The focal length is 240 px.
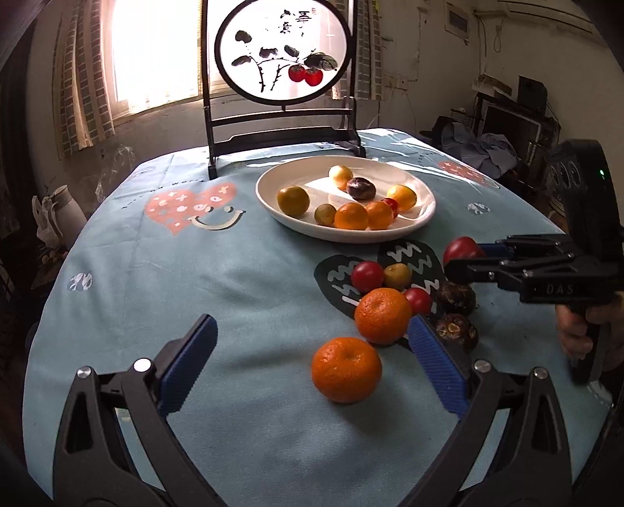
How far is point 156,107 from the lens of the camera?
77.5 cm

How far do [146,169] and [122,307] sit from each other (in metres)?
0.483

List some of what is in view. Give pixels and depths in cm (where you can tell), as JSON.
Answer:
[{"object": "white plate", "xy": [273, 195]}, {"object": "plum", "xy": [460, 250], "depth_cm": 16.2}, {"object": "tangerine", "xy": [346, 369], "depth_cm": 12.8}, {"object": "small yellow-green fruit", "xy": [397, 276], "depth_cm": 21.2}, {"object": "white jug", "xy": [62, 211]}, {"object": "round painted screen", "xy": [283, 51], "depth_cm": 38.9}]

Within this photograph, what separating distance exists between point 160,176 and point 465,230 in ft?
1.982

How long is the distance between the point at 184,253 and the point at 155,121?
0.997m

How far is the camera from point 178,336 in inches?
6.73

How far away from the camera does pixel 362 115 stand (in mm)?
1117

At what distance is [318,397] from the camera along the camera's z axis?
142 millimetres

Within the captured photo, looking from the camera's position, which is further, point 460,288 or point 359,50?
point 359,50

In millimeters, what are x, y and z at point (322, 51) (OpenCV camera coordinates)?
(23, -432, 399)

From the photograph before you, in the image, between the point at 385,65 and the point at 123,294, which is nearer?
the point at 123,294

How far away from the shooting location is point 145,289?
0.664ft

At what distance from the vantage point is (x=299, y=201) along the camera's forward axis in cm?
29.0

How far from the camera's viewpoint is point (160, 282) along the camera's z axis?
0.212m

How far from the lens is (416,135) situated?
4.207 ft

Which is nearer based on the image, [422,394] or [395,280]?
[422,394]

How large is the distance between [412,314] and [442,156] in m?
0.558

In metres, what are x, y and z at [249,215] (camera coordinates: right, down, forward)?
(-0.087, -0.045, 0.324)
